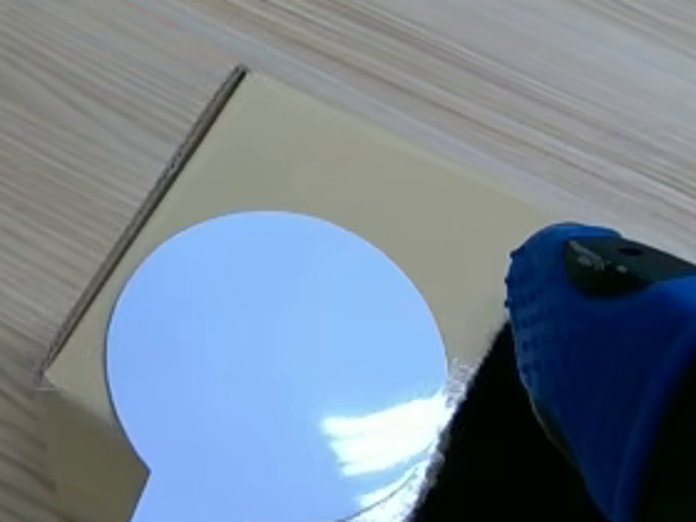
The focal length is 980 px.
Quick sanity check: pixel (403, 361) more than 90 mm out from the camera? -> yes
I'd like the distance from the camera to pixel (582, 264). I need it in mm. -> 107 mm
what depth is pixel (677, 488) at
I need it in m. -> 0.095 m
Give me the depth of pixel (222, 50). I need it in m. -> 0.372 m
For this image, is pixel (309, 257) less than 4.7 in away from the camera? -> no
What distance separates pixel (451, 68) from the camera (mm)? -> 391 mm
